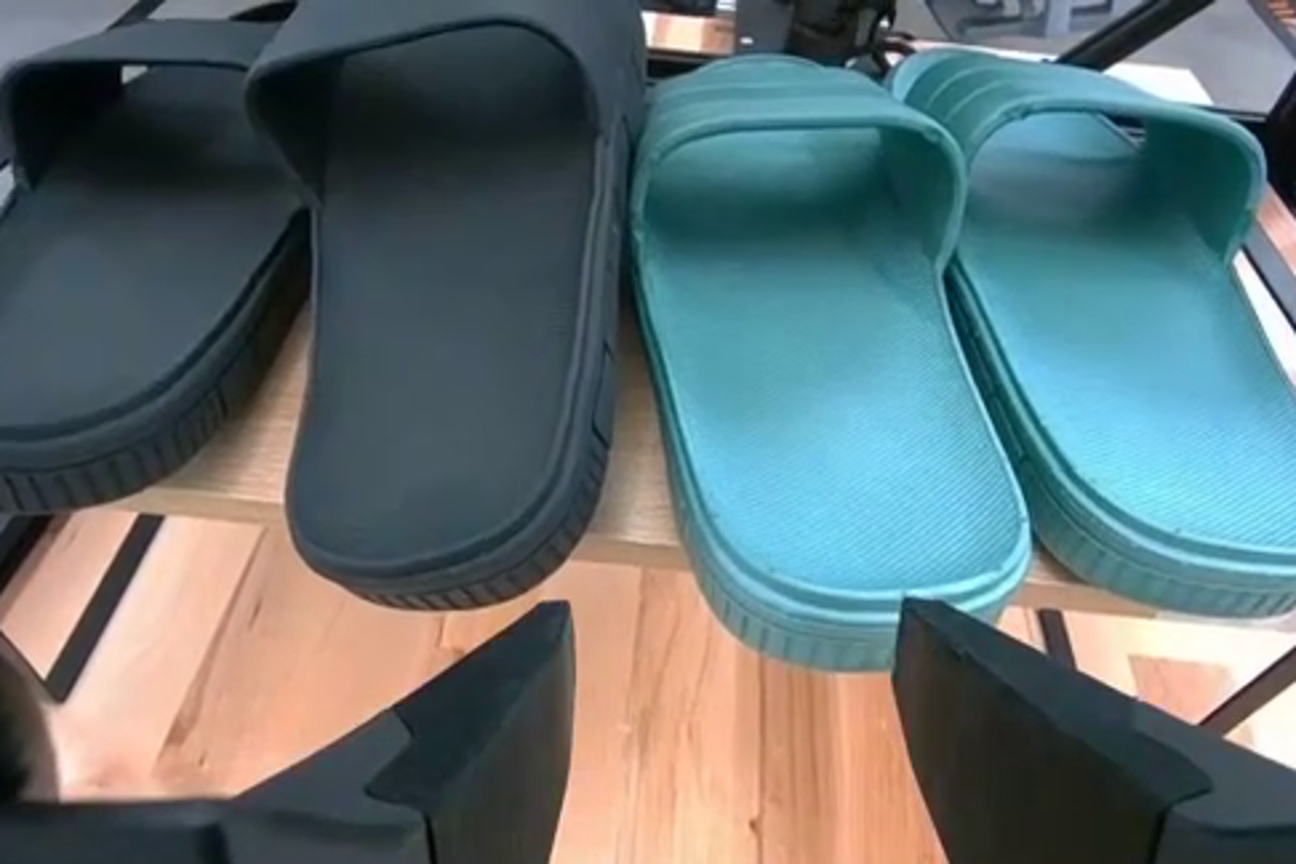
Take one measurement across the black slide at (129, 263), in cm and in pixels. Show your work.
True span ≈ 8.2 cm
Edges: (4, 209), (283, 331)
Apparent span = √((283 - 4)² + (331 - 209)²) = 305 px
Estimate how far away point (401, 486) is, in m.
0.183
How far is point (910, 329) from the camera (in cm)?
23.8
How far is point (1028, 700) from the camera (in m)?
0.076
